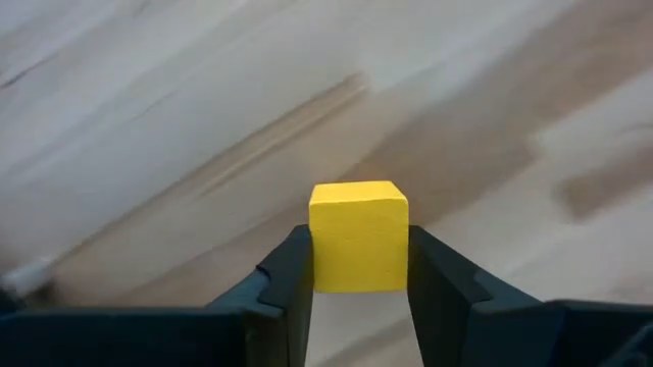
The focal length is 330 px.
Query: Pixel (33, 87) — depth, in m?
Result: 0.122
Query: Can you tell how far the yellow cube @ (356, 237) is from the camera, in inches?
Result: 3.8
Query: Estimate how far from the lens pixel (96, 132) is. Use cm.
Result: 12.6
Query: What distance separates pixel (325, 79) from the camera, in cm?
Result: 12.4
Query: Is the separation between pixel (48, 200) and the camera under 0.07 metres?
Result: nope
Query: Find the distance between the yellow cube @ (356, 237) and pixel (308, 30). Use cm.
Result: 7.8
